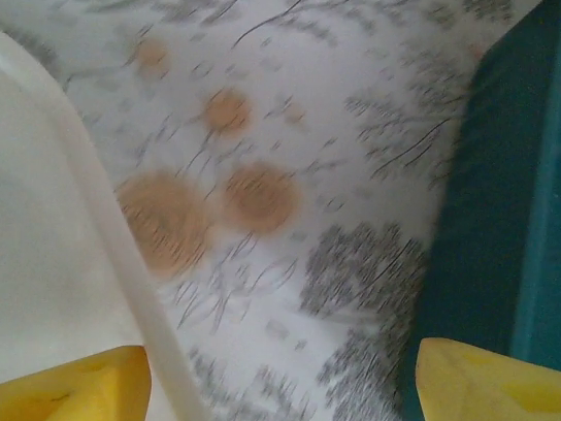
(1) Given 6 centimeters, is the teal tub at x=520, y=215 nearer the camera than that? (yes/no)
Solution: no
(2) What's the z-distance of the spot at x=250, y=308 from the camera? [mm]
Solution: 146 millimeters
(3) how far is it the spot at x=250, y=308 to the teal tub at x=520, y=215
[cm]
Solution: 9.6 centimeters
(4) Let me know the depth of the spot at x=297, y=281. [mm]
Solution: 153 millimeters
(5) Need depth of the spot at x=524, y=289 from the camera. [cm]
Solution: 11.6 centimeters
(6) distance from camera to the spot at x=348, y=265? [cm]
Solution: 16.0 centimeters
